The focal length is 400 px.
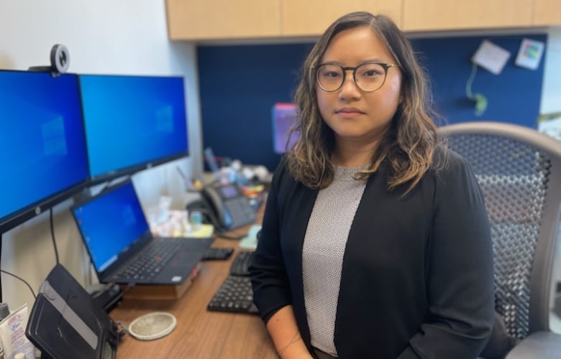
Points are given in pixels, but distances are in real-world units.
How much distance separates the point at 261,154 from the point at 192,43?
0.76m

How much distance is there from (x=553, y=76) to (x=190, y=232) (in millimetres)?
2026

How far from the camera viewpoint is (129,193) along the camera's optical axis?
1.38 m

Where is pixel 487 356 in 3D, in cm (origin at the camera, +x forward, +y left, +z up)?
(106, -54, -46)

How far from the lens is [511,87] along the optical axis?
2174 millimetres

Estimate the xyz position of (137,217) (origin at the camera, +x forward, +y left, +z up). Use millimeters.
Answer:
(1396, 494, -131)

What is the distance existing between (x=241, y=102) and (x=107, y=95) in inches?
47.7

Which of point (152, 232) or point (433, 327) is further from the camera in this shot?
point (152, 232)

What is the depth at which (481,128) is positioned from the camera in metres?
1.11

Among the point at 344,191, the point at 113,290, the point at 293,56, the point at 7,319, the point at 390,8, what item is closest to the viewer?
the point at 7,319

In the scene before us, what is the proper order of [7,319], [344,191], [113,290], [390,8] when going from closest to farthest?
[7,319], [344,191], [113,290], [390,8]

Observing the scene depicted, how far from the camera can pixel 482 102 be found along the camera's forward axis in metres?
2.19

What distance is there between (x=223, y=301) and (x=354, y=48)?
0.78 metres

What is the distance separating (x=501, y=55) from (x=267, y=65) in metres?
1.27

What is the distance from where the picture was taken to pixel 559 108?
2.17 m

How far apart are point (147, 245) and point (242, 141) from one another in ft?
4.00

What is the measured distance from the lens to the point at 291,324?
103 centimetres

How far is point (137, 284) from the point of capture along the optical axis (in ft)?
3.87

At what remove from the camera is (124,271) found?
3.94 feet

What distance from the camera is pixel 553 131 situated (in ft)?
7.12

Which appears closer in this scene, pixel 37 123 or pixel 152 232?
pixel 37 123

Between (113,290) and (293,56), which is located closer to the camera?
(113,290)

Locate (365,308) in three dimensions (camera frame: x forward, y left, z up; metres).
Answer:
(0.91, -0.19, -0.29)
